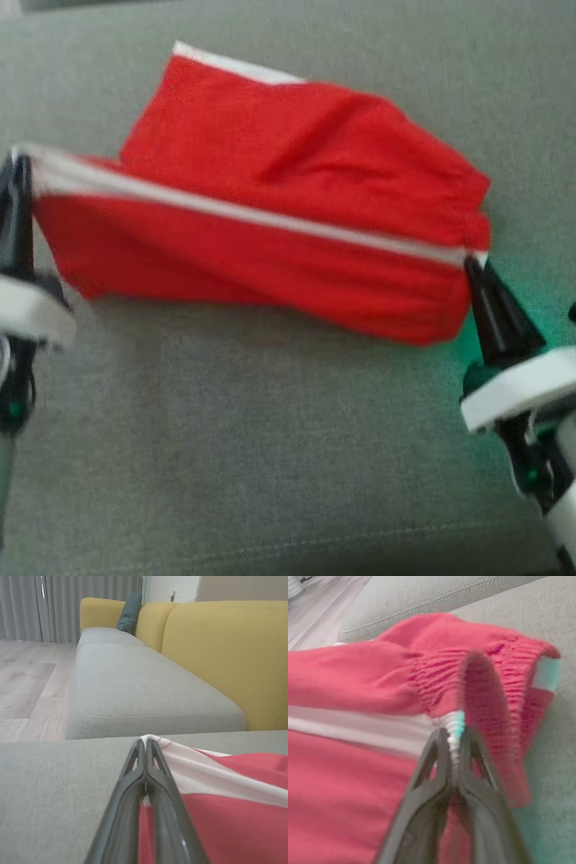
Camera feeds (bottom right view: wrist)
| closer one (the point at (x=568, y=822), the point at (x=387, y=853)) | the point at (x=387, y=853) |
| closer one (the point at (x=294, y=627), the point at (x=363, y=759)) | the point at (x=363, y=759) |
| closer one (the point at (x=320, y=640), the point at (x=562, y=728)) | the point at (x=562, y=728) |
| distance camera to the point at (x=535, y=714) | 15.6 cm |
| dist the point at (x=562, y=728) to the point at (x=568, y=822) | 4.9 cm |
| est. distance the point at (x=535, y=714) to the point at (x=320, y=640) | 188.0 cm |
